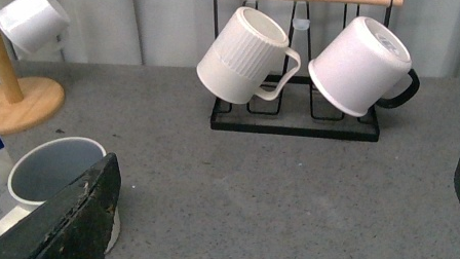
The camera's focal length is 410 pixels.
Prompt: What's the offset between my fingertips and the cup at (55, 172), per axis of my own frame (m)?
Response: 0.19 metres to the left, 0.21 metres down and 0.21 metres forward, gripper frame.

